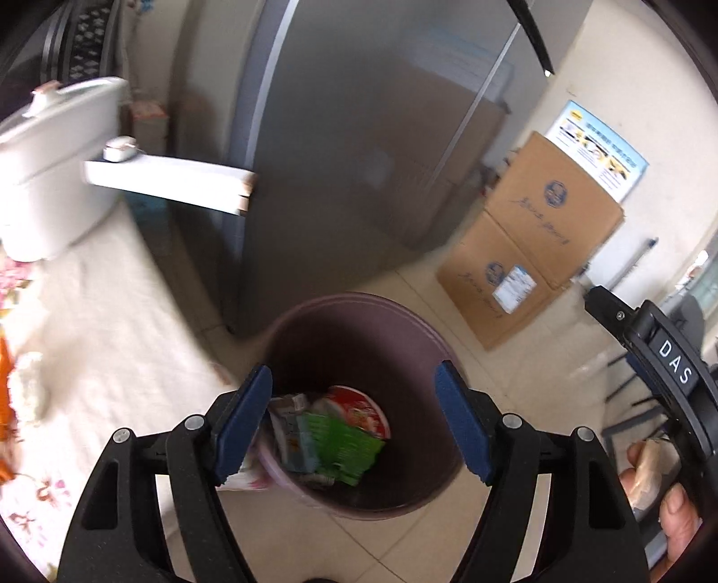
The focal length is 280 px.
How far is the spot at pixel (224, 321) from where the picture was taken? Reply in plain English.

The camera's distance to the spot at pixel (224, 321) comes out to 54.7 cm.

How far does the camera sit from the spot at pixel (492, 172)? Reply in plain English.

The depth of the spot at pixel (492, 172) is 77.4 cm.

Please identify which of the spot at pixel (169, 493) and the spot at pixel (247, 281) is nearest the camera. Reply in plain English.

Of the spot at pixel (169, 493) and the spot at pixel (247, 281), the camera is closer to the spot at pixel (169, 493).

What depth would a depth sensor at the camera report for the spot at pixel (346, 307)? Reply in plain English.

The spot at pixel (346, 307) sits 35.4 cm from the camera.

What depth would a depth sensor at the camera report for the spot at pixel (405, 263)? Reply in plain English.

The range from the camera to the spot at pixel (405, 263) is 87.0 cm.

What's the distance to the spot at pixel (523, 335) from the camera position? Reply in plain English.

The range from the camera to the spot at pixel (523, 335) is 95.1 cm.

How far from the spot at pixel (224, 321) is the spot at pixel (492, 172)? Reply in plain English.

The segment joining the spot at pixel (492, 172) and the spot at pixel (224, 321) has a length of 90.7 cm.

